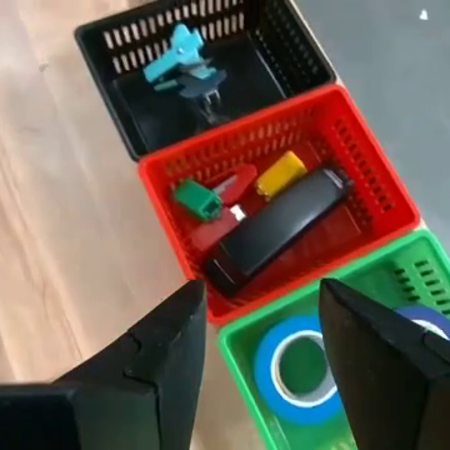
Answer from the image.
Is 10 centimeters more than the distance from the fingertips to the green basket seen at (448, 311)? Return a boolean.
false

